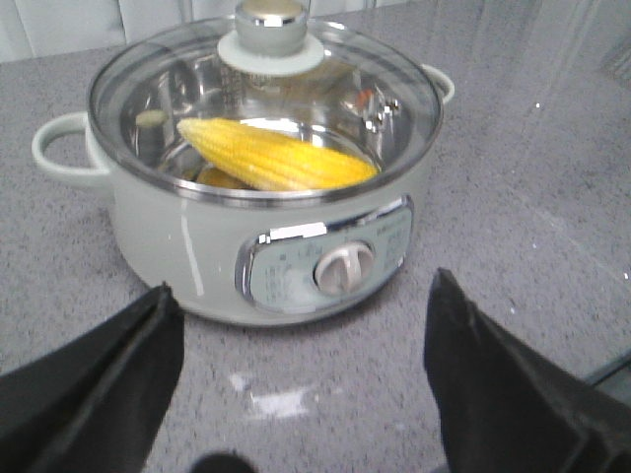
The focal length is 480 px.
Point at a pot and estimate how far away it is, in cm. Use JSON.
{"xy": [250, 256], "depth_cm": 27.2}
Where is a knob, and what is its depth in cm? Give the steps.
Pixel: (342, 268)
Opposite edges: (316, 283), (373, 255)
Apparent size = √((373 - 316)² + (283 - 255)²) = 64 px
Real size ≈ 3.8 cm
Distance = focal length · real size / apparent size = 480 · 3.8 / 64 = 28.5 cm
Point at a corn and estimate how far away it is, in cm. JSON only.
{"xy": [268, 160], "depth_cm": 35.6}
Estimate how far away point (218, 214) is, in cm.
25.8
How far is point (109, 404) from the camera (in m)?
0.08
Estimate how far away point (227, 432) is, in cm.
29.8
